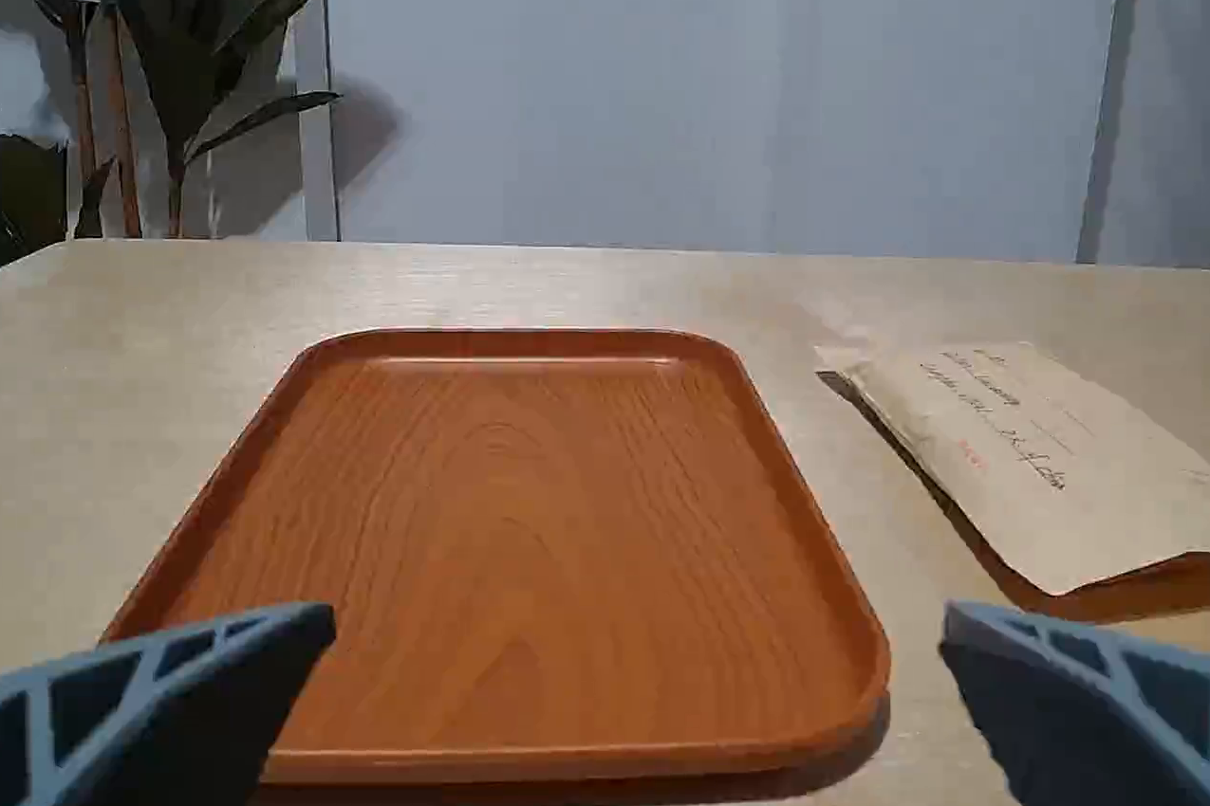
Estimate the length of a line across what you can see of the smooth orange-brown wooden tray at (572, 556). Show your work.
Actual size ≈ 17.3 cm
Edges: (157, 557), (843, 557)
Size in pixels = 843 - 157 = 686 px
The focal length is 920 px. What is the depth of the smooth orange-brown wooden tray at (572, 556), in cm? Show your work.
Distance = focal length · actual size / size in pixels = 920 · 17.3 / 686 = 23.2 cm
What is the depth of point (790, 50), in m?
1.590
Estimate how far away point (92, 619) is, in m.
0.213
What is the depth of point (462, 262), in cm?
53.1
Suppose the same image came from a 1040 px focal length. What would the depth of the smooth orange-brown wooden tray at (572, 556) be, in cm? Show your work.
Distance = focal length · actual size / size in pixels = 1040 · 17.3 / 686 = 26.2 cm
